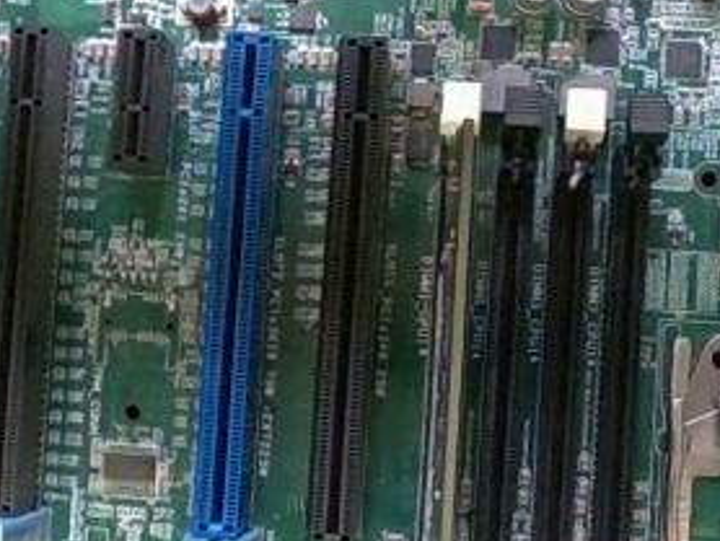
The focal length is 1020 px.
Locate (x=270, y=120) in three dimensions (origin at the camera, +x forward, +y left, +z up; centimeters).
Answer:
(18.7, 1.6, 2.7)

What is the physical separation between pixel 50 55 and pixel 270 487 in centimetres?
8.9

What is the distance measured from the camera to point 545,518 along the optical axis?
17.8 centimetres

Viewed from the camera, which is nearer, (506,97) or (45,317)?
(506,97)

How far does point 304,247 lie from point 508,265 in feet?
0.12

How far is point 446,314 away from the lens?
184 mm

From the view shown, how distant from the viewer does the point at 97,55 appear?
0.644ft

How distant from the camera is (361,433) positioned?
0.18 meters

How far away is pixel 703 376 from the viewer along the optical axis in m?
0.18

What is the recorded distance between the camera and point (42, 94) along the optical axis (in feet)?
0.62

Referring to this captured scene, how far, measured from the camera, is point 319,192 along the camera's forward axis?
0.19 meters

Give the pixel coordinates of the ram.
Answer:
[454, 402]

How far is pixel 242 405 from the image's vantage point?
0.593 ft

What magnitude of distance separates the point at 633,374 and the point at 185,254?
0.09 meters

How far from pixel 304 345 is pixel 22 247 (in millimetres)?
55

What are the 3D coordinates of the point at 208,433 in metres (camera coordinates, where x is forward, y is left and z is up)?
(0.181, 0.027, -0.029)
